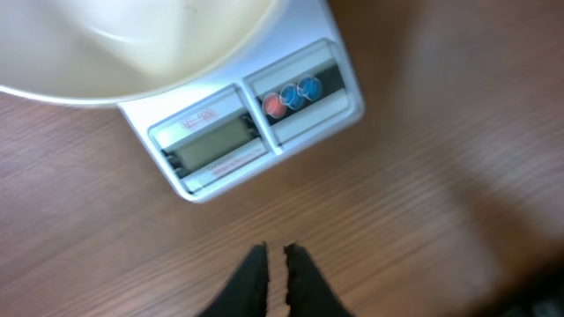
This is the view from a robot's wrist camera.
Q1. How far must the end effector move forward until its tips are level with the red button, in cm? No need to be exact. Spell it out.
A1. Thirteen centimetres.

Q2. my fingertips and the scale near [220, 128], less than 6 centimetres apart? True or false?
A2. False.

